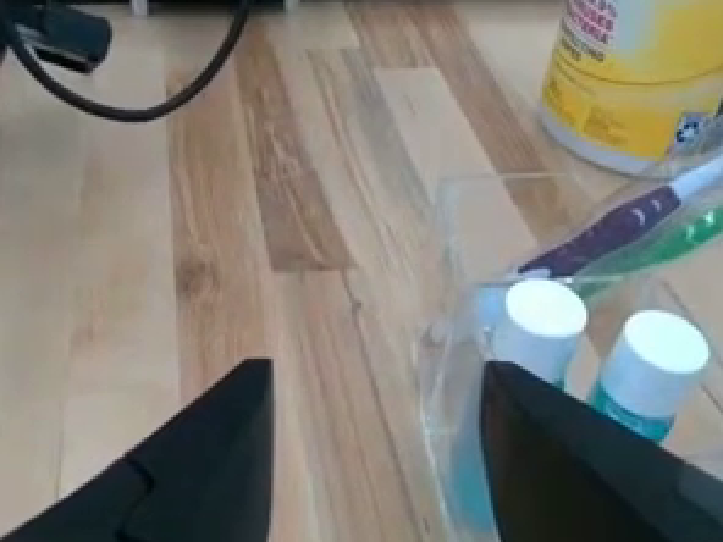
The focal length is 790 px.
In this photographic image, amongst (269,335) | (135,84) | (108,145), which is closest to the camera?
(269,335)

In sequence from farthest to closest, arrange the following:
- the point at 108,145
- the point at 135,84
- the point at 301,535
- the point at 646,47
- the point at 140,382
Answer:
the point at 135,84 > the point at 108,145 > the point at 646,47 > the point at 140,382 > the point at 301,535

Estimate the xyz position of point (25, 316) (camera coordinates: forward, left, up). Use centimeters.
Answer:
(32.5, 14.2, -1.9)

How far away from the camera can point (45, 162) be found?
1.330 ft

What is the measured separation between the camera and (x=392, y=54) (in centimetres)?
52.9

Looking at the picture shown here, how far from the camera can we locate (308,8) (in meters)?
0.57

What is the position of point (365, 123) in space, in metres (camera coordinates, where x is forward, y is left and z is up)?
(0.462, -0.001, 0.086)

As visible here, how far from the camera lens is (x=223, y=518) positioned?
71 mm

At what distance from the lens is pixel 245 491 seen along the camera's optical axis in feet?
0.27

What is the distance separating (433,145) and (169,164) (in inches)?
5.83

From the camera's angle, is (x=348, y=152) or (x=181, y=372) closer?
(x=181, y=372)

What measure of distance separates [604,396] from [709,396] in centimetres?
13.2

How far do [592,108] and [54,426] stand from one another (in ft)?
1.02

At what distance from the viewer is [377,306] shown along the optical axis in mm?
353

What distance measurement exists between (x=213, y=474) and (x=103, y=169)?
363 mm

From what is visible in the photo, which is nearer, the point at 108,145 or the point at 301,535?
the point at 301,535

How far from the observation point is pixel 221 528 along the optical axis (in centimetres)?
7.0

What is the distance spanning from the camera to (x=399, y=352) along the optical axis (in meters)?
0.33

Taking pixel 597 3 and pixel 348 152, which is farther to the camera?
pixel 348 152

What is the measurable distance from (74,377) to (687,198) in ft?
0.74

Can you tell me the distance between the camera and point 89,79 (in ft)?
1.54

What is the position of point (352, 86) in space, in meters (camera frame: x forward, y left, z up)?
(0.491, 0.006, 0.114)
